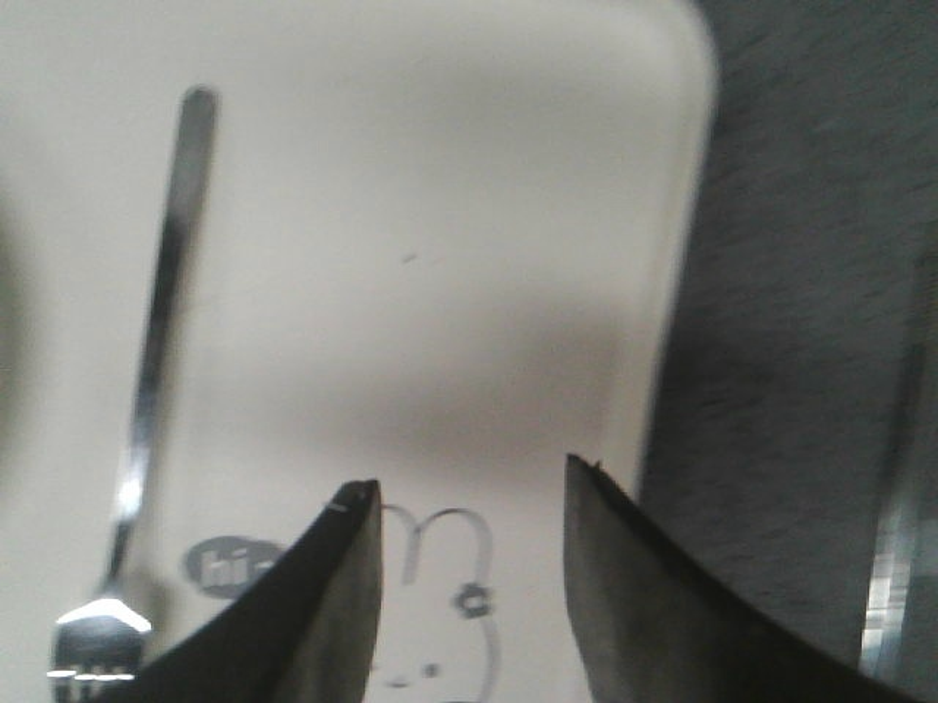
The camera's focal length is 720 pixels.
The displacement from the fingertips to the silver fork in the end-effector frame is 10.1 cm left, 7.3 cm down and 5.5 cm forward.
